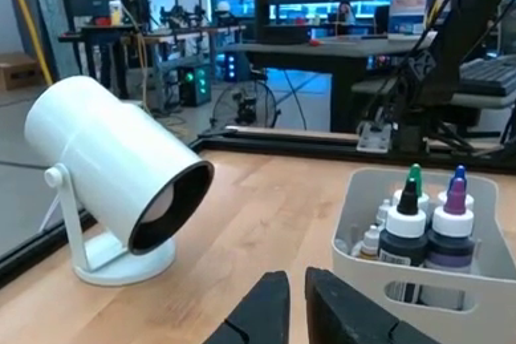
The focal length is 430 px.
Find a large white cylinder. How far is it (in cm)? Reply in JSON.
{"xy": [141, 178], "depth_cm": 35.9}
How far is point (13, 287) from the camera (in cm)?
41.9
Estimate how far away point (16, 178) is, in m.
2.996
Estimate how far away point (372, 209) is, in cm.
44.1
